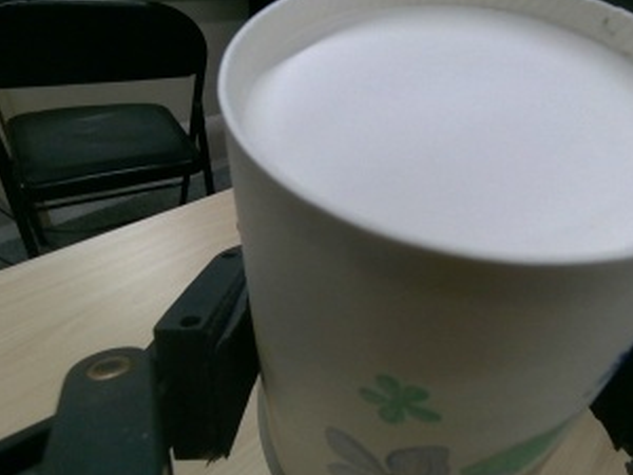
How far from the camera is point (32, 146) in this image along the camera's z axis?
3.666 feet

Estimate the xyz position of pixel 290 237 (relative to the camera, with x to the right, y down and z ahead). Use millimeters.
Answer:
(-3, 0, 50)

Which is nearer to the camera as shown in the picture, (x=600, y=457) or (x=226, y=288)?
(x=226, y=288)

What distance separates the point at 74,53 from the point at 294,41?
998 mm

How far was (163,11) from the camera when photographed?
894 mm

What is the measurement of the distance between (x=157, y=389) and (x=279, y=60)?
0.167 feet

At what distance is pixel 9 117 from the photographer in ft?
4.331

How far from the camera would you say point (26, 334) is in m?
0.377

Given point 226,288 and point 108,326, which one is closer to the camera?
point 226,288

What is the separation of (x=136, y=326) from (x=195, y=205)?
185mm

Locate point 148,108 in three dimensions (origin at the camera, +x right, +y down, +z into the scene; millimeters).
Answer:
(-467, -362, 1344)

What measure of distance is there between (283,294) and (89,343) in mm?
367

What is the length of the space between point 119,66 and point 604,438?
1.014 m

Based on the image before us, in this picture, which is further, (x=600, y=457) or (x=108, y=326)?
(x=108, y=326)

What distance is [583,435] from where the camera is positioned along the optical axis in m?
0.318

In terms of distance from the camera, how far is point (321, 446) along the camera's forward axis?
0.071m

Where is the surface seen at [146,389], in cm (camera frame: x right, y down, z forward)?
(-2.3, 2.1, 6.5)

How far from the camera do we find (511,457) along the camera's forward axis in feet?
0.209

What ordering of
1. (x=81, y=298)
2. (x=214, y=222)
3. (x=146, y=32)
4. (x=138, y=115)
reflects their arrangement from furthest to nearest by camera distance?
(x=138, y=115) > (x=146, y=32) > (x=214, y=222) > (x=81, y=298)

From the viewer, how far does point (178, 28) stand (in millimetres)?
936

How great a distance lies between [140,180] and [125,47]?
0.304 m

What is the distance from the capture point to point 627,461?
0.299 metres

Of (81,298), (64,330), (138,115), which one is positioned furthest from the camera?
(138,115)
